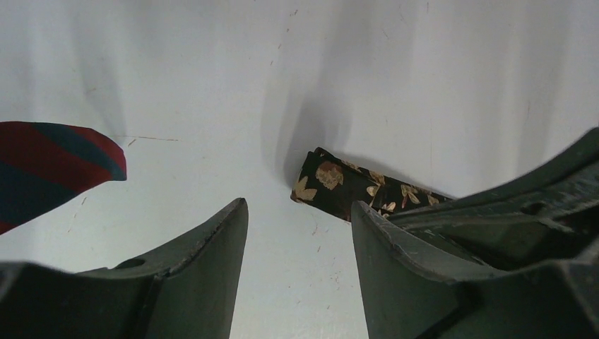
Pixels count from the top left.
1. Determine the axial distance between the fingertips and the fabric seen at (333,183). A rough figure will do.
About 0.05 meters.
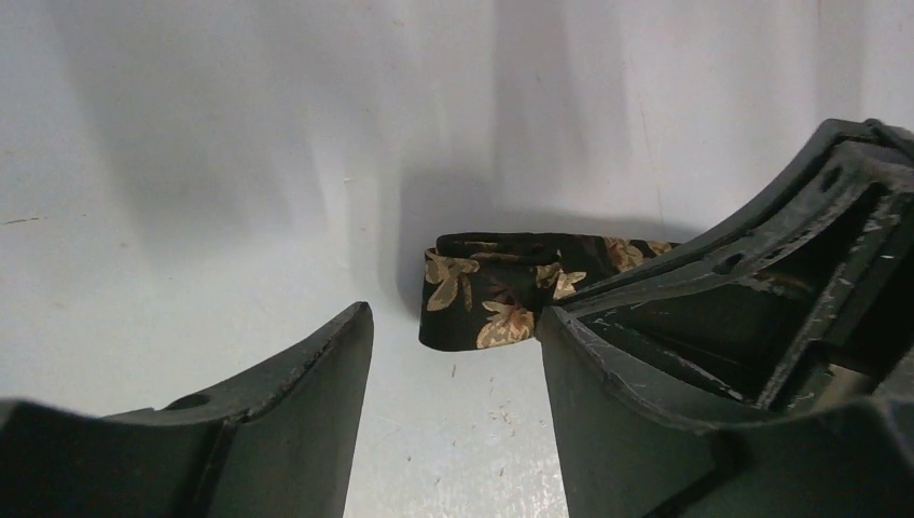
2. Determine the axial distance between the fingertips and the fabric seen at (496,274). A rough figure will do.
About 0.02 meters.
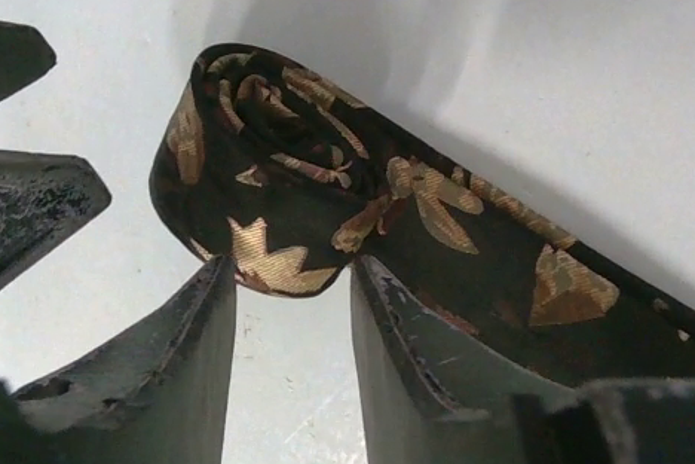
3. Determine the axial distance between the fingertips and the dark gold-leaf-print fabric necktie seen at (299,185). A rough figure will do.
About 0.02 meters.
